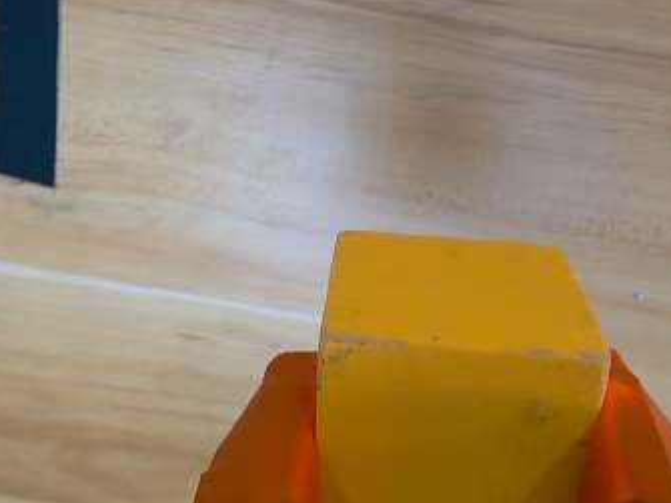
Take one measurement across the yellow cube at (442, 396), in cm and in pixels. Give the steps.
Actual size ≈ 4.1 cm
Endpoints: (319, 389), (599, 407)
Apparent size = √((599 − 319)² + (407 − 389)²) = 281 px
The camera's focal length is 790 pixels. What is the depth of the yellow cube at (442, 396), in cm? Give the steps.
Distance from the camera = focal length × actual size ÷ apparent size = 790 × 4.1 ÷ 281 = 11.5 cm
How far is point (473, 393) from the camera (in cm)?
11.5
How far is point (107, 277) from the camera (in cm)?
25.2
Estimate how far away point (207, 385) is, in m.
0.268
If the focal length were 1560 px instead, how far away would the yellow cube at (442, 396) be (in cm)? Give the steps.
Distance from the camera = focal length × actual size ÷ apparent size = 1560 × 4.1 ÷ 281 = 22.8 cm
